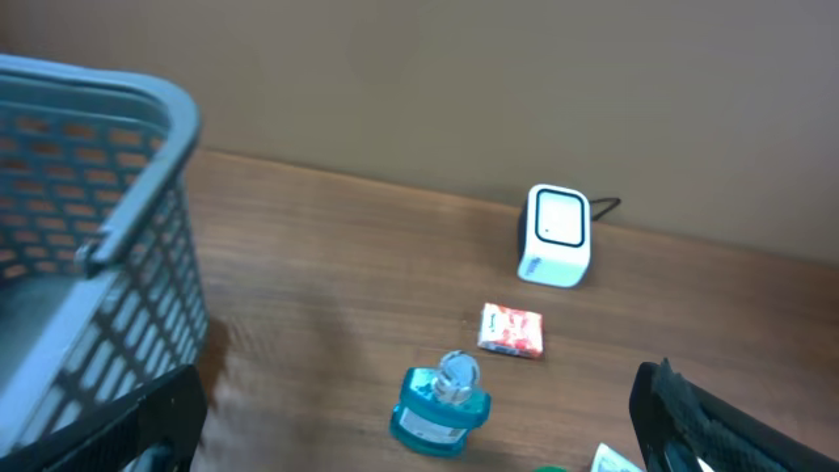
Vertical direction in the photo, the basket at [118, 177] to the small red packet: down.
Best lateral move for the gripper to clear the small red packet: left.
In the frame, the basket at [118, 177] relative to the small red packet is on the left.
